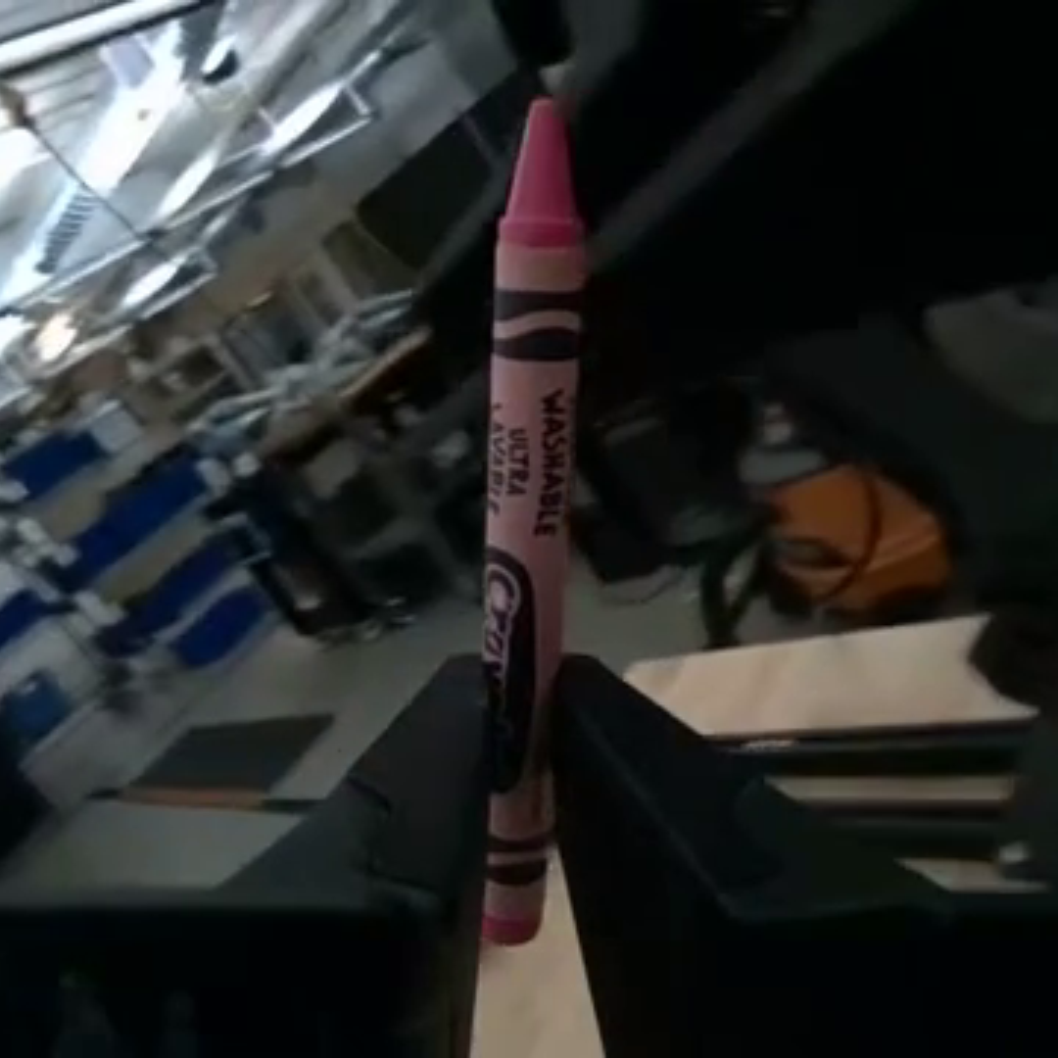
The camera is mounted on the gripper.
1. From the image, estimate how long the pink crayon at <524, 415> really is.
About 3.5 inches, I think.
